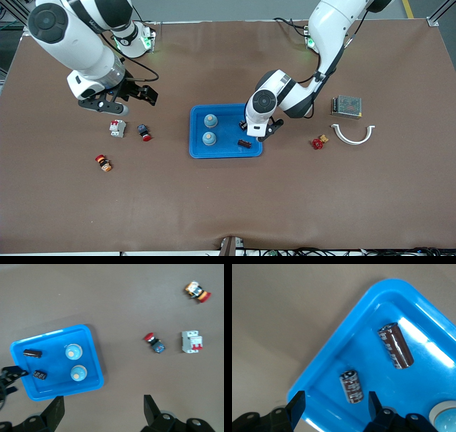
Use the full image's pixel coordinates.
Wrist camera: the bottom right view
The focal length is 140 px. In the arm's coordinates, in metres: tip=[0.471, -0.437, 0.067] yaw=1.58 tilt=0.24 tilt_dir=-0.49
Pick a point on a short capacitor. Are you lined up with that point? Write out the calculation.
Short capacitor: pixel (351, 385)
Where the gripper would land: (341, 381)
Error right in the picture ≈ 0.015 m
Error up in the picture ≈ -0.005 m
Picture right, in the arm's axes = (cos(yaw), sin(yaw)) = (cos(1.58), sin(1.58)) = (-0.009, 1.000)
Picture up, in the arm's axes = (-sin(yaw), cos(yaw)) = (-1.000, -0.009)
Move = error right * picture right + error up * picture up = 0.015 * (-0.009, 1.000) + (-0.005) * (-1.000, -0.009) = (0.005, 0.015) m
Target = tip + move = (0.471, -0.437) + (0.005, 0.015) = (0.476, -0.422) m
Distance to move = sqrt(0.005^2 + 0.015^2) = 0.016 m
Lined up (within 0.02 m)? 0.016 < 0.02, so yes
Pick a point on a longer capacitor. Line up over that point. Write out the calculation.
Longer capacitor: pixel (395, 345)
Where the gripper would land: (341, 381)
Error right in the picture ≈ 0.073 m
Error up in the picture ≈ 0.058 m
Picture right, in the arm's axes = (cos(yaw), sin(yaw)) = (cos(1.58), sin(1.58)) = (-0.009, 1.000)
Picture up, in the arm's axes = (-sin(yaw), cos(yaw)) = (-1.000, -0.009)
Move = error right * picture right + error up * picture up = 0.073 * (-0.009, 1.000) + 0.058 * (-1.000, -0.009) = (-0.059, 0.072) m
Target = tip + move = (0.471, -0.437) + (-0.059, 0.072) = (0.412, -0.365) m
Distance to move = sqrt((-0.059)^2 + 0.072^2) = 0.093 m
Lined up before the move (within 0.02 m)? 0.093 >= 0.02, so no
